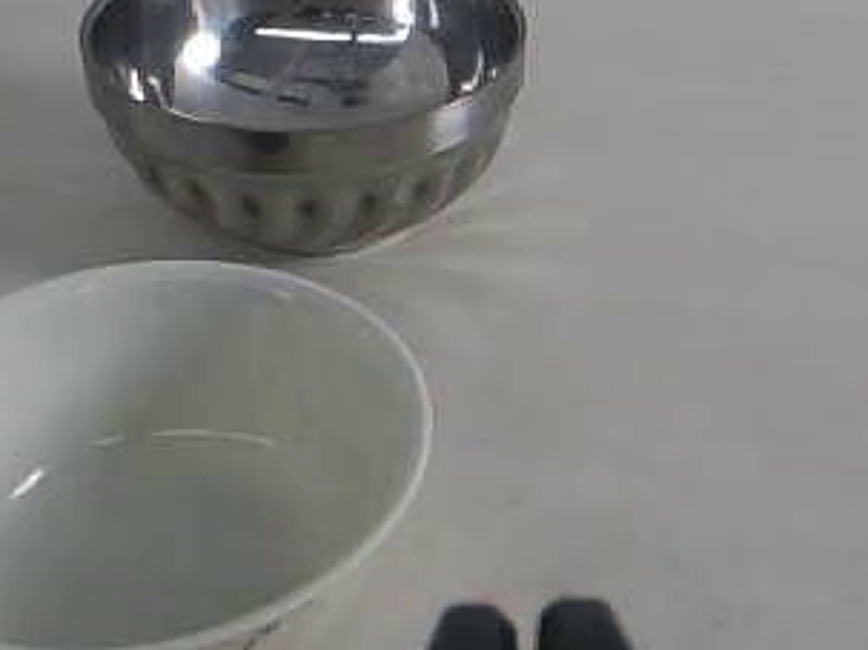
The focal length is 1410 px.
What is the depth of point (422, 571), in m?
0.351
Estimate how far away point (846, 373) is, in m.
0.422
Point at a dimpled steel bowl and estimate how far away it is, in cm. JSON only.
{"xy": [305, 84], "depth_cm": 47.9}
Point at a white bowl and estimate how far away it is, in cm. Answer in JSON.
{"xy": [130, 479], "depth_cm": 36.6}
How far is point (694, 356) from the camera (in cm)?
42.5
